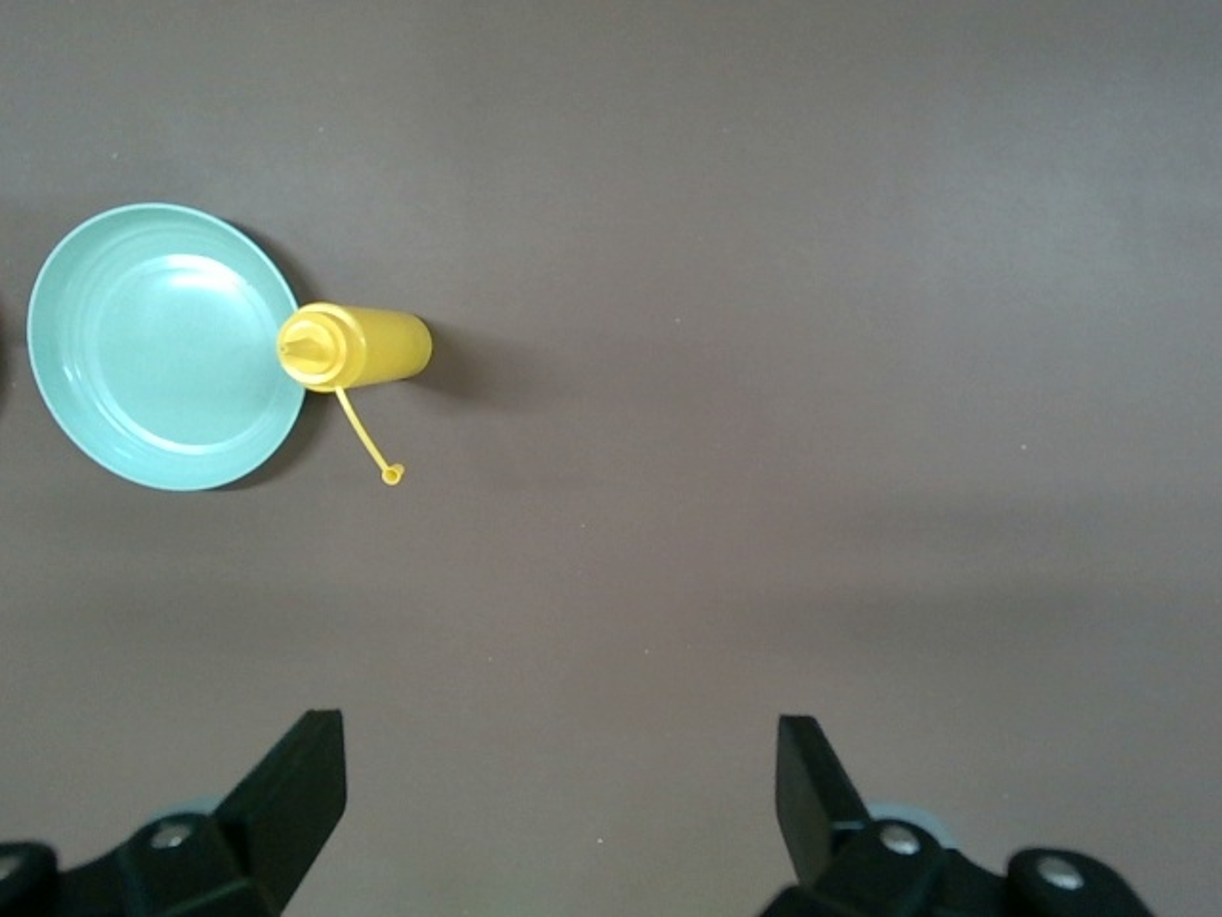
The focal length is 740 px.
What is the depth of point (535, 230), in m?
0.512
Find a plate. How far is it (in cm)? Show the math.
Pixel: (159, 306)
Opposite edges: (151, 205), (175, 489)
Span in pixels = √((175 - 151)² + (489 - 205)²) = 285 px
Real span ≈ 19.7 cm
Depth = focal length · real span / span in pixels = 740 · 19.7 / 285 = 51.2 cm
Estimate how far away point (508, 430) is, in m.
0.539
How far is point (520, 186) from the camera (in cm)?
50.8
